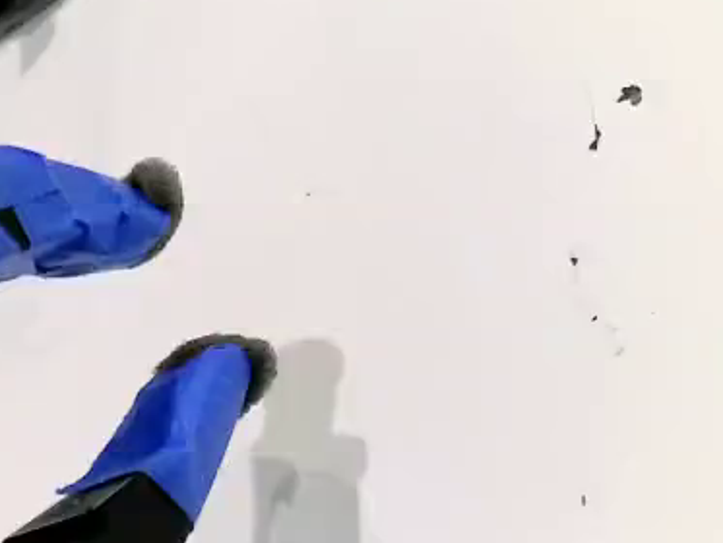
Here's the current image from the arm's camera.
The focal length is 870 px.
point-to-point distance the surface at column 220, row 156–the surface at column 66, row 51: 10.1 centimetres
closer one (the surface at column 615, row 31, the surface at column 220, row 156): the surface at column 615, row 31
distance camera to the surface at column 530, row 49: 15.9 centimetres
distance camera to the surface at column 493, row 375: 14.1 centimetres
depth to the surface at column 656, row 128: 13.9 centimetres
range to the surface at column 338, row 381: 15.9 centimetres
